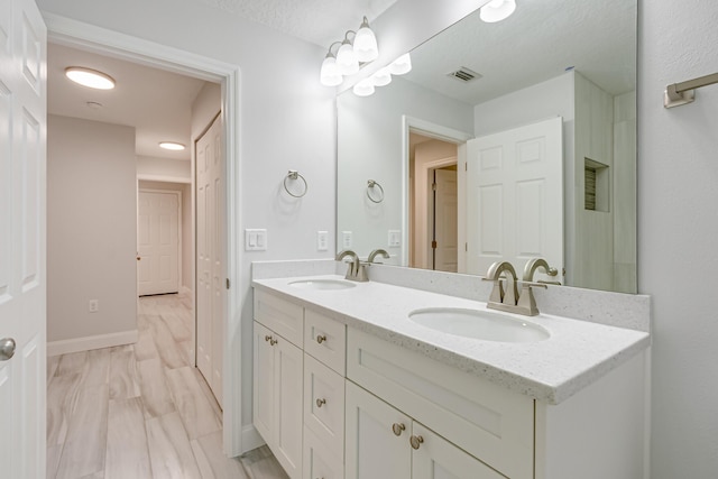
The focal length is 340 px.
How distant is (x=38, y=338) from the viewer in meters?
1.21

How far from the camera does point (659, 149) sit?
37.0 inches

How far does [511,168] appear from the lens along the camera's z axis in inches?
50.9

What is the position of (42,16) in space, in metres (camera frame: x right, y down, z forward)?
(-1.24, -0.87, 1.34)

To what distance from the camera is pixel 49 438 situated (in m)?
1.89

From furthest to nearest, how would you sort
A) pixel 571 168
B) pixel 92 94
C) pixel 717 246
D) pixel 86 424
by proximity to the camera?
pixel 92 94 > pixel 86 424 > pixel 571 168 > pixel 717 246

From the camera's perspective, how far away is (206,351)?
8.80 ft

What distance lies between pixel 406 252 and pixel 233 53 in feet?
4.53

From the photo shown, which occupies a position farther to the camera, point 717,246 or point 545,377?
point 717,246

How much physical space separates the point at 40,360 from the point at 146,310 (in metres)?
4.40

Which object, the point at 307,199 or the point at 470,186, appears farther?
the point at 307,199

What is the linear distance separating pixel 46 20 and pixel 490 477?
2.12m

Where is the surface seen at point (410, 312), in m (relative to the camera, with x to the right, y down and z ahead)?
(0.17, 0.25, 1.16)

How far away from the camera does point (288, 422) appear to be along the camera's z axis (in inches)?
58.0

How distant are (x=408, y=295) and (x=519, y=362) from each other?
80cm

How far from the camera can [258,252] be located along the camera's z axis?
6.13 ft

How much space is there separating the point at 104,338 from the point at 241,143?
302cm

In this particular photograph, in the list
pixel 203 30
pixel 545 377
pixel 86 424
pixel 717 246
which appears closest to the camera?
pixel 545 377

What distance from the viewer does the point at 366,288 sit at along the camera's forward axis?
1.67 meters

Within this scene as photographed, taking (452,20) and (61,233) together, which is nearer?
(452,20)

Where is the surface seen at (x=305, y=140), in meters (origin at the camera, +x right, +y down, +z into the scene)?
(-0.31, -0.58, 2.02)

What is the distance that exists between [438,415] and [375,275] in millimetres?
1142

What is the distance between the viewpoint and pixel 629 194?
38.9 inches
